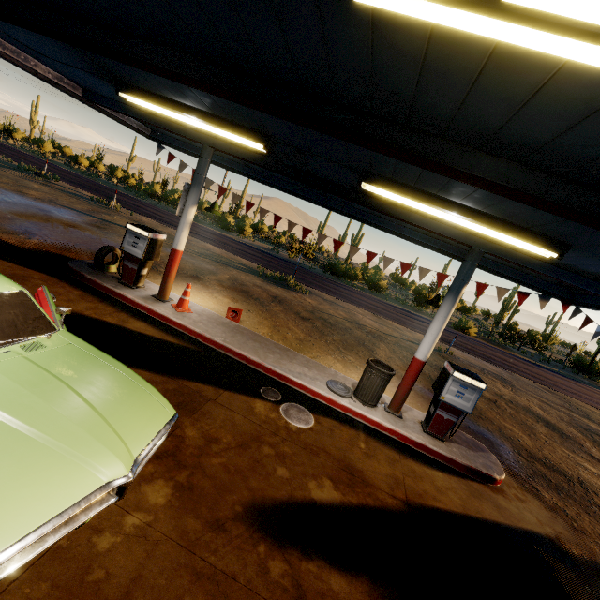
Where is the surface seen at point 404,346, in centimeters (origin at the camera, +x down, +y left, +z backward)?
(199, -449, -1288)

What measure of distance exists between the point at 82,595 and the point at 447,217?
5.56 metres

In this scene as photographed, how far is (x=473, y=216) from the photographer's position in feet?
14.0

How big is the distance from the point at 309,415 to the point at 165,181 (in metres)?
76.3

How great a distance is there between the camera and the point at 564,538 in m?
5.20

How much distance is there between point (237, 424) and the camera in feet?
15.4

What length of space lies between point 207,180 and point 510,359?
69.7 feet

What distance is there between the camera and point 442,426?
6332 millimetres

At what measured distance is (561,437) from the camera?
9.74m

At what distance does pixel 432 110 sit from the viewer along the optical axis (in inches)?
89.8

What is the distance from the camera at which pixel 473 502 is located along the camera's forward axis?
16.9ft

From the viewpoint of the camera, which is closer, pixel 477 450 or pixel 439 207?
pixel 439 207

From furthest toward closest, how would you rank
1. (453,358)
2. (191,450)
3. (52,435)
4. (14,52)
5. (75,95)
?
1. (453,358)
2. (75,95)
3. (14,52)
4. (191,450)
5. (52,435)

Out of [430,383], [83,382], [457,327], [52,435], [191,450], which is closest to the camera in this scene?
[52,435]

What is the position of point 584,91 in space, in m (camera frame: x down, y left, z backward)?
(-1.09, -1.48, -1.56)

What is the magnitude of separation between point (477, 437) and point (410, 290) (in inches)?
1654

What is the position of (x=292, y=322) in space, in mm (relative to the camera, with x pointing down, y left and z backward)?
(807, 280, -10539)

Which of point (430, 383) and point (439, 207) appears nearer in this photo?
point (439, 207)

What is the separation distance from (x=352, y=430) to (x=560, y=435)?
881 cm

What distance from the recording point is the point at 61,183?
20.3 m

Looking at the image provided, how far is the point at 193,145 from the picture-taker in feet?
30.9

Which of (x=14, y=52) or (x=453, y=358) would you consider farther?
(x=453, y=358)

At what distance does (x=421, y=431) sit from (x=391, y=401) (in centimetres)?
82
